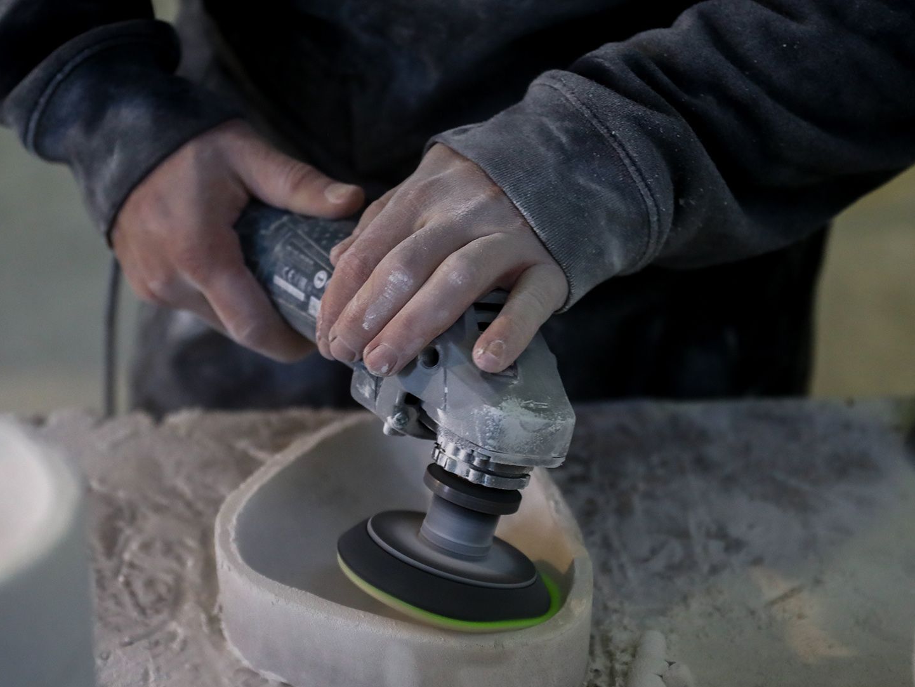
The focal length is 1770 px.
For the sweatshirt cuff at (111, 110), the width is 100 mm.
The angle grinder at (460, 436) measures 145 mm across.
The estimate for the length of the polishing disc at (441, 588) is 115 mm.
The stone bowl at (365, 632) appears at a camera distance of 925 mm.
